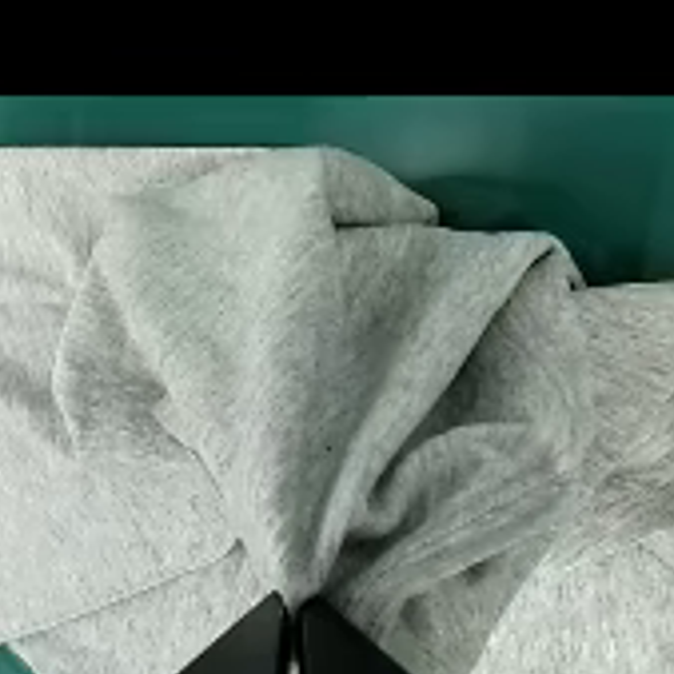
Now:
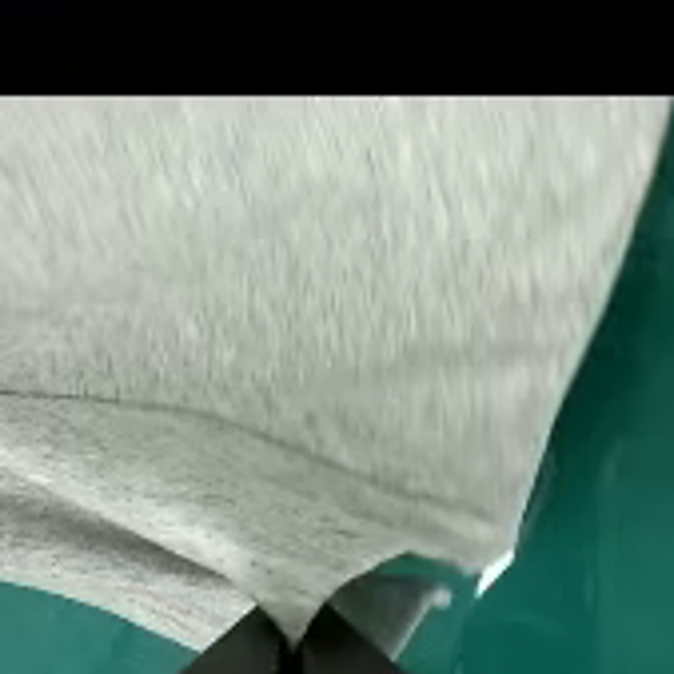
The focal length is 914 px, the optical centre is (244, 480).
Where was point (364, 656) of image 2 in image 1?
on the gripper
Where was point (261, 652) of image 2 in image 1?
on the gripper
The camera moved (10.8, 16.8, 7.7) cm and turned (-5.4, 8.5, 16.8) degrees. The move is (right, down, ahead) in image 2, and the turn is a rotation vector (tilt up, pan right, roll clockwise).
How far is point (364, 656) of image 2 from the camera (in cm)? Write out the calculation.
Match in image 1: it moves with the camera, so can't triangulate
Depth: about 13.4 cm
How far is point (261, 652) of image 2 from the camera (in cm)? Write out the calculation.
Match in image 1: it moves with the camera, so can't triangulate
Depth: about 13.6 cm
